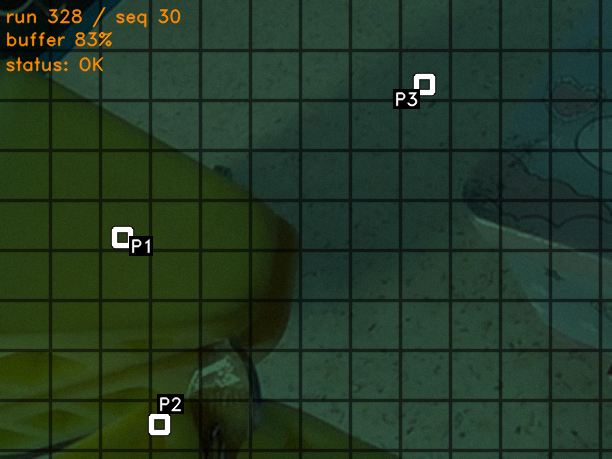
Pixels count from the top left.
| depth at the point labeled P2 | 8.4 centimetres |
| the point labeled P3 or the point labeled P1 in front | The point labeled P1 |
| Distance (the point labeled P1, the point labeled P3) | 33.9 centimetres |
